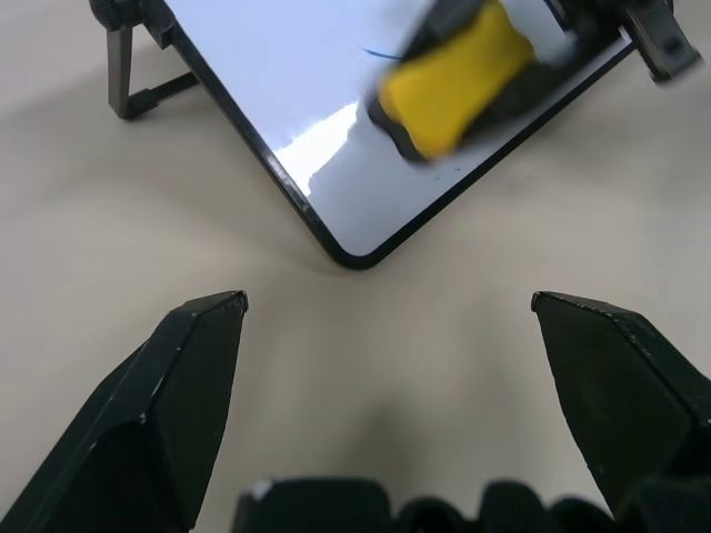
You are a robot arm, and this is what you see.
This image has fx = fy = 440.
(1) What distance separates the drawings near [381, 51] from the surface at [153, 345]?
A: 7.8 cm B: 15.2 cm C: 29.6 cm
Solution: B
(2) what is distance of the drawings near [381, 51] to the camera
A: 17.5 cm B: 2.0 cm C: 4.1 cm D: 8.4 cm
Solution: A
(3) Between the surface at [422, 218] and the surface at [153, 345], which is nearer the lens?
A: the surface at [422, 218] B: the surface at [153, 345]
Solution: B
(4) From the camera, how far is the surface at [488, 21]?
A: 30.7 cm B: 59.1 cm C: 16.0 cm
Solution: C
(5) I want to know how far the surface at [422, 218] is from the surface at [291, 263].
A: 5.3 cm B: 9.9 cm C: 18.2 cm D: 2.9 cm
Solution: A
